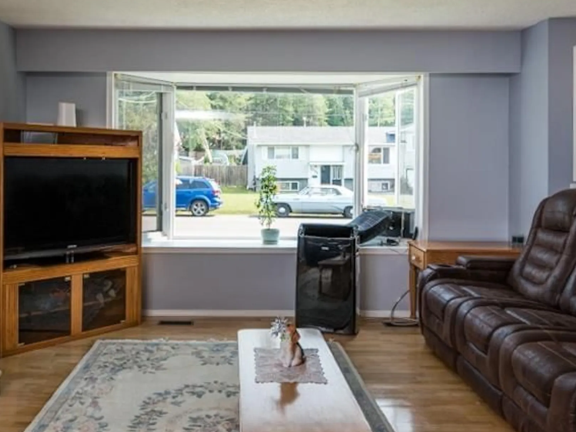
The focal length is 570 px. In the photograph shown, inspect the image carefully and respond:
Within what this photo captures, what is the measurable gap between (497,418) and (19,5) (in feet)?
12.9

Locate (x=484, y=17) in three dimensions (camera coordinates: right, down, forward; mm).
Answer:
(1448, -1500, 4327)

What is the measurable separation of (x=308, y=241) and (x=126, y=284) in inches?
60.3

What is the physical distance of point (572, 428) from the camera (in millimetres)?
2452

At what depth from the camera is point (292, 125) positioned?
214 inches

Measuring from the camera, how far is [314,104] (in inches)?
215

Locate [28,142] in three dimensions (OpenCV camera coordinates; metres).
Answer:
(-1.90, -0.54, 3.96)

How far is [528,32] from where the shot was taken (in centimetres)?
472

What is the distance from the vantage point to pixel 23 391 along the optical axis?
3.28m

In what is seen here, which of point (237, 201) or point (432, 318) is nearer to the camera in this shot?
point (432, 318)

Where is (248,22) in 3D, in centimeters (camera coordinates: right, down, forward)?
(-32, -151, 433)

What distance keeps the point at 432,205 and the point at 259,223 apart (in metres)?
1.57

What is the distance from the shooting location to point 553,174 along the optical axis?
14.6ft

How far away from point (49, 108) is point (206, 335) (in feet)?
7.74

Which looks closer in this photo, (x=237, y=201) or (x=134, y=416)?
(x=134, y=416)

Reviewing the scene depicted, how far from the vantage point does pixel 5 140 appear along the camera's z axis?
152 inches

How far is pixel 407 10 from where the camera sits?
4.07 metres

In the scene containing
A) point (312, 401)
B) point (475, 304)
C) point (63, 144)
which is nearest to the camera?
point (312, 401)

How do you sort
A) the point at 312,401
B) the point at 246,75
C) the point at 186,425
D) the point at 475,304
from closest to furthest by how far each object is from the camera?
the point at 312,401 → the point at 186,425 → the point at 475,304 → the point at 246,75

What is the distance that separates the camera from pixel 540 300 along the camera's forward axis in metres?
3.77

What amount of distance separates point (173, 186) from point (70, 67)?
1.40 m

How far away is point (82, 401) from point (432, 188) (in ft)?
10.8

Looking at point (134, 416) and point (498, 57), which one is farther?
point (498, 57)
